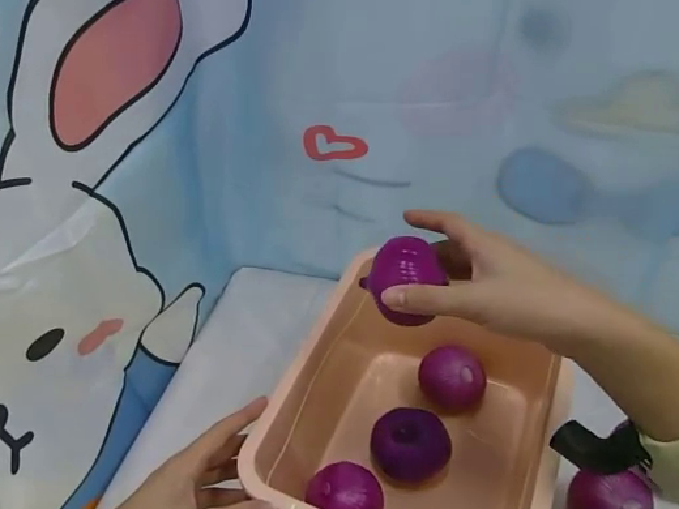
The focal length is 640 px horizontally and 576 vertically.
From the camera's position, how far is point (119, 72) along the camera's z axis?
0.533 metres

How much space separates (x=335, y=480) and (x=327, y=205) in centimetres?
34.2

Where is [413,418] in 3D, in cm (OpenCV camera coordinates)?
(7.2, 18.0, 65.2)

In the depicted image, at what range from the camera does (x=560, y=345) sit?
0.407 metres

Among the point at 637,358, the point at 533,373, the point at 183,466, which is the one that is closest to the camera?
the point at 637,358

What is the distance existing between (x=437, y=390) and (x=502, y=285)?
29.0cm

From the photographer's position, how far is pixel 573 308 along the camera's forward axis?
398 mm

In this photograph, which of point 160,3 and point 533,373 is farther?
point 533,373

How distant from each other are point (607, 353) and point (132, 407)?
521 millimetres

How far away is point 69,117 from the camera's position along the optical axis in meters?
0.502

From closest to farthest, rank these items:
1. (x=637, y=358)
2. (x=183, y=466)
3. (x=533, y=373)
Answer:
(x=637, y=358), (x=183, y=466), (x=533, y=373)

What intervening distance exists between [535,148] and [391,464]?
0.371m

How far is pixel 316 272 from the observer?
91.5cm

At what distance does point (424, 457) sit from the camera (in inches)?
25.19

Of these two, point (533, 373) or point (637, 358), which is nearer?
point (637, 358)

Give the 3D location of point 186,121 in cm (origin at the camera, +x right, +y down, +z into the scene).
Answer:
(-16.2, -15.6, 66.0)

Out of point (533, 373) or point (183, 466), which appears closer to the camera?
point (183, 466)

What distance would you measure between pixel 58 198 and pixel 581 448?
434mm

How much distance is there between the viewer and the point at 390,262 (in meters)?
0.488

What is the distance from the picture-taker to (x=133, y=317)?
670 mm

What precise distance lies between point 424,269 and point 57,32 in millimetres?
351

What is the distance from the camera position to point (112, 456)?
0.672m

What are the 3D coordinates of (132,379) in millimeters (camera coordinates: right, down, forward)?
(-234, 156, 711)
